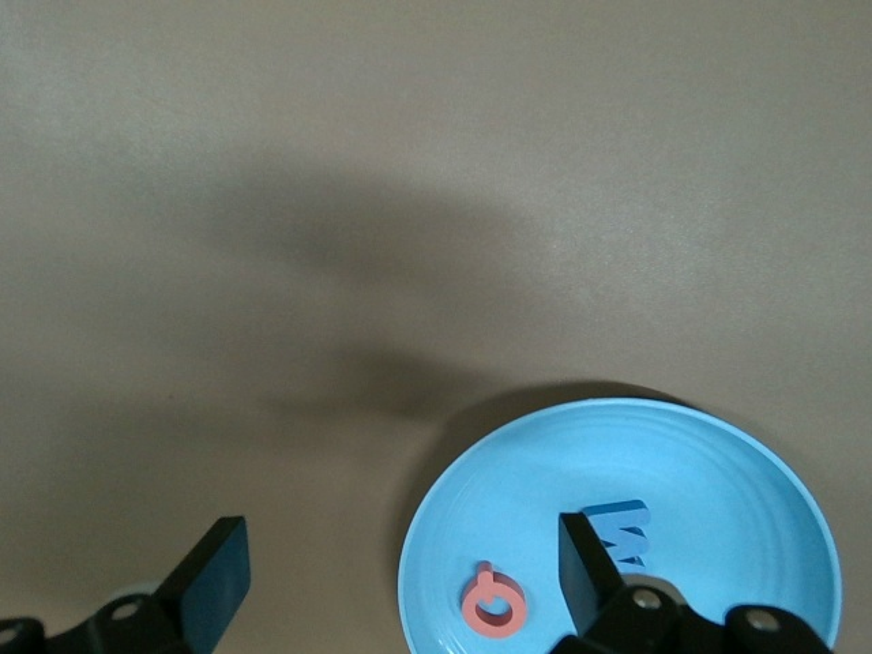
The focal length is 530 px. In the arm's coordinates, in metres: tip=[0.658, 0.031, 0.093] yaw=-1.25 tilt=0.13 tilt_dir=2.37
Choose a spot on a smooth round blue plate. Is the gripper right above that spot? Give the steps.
Smooth round blue plate: pixel (710, 450)
Where the gripper would land: (436, 417)
Gap right in the image ≈ 0.127 m
Gap up in the image ≈ -0.009 m
Image right, in the arm's axes = (cos(yaw), sin(yaw)) = (cos(-1.25), sin(-1.25)) = (0.315, -0.949)
Image up, in the arm's axes = (-sin(yaw), cos(yaw)) = (0.949, 0.315)
Move = gap right × image right + gap up × image up = 0.127 × (0.315, -0.949) + (-0.009) × (0.949, 0.315) = (0.031, -0.123) m
New position = tip + move = (0.658, 0.031) + (0.031, -0.123) = (0.689, -0.092) m
Distance to move = √(0.031² + (-0.123)²) = 0.127 m
Lined up (within 0.02 m)? 0.127 ≥ 0.02, so no
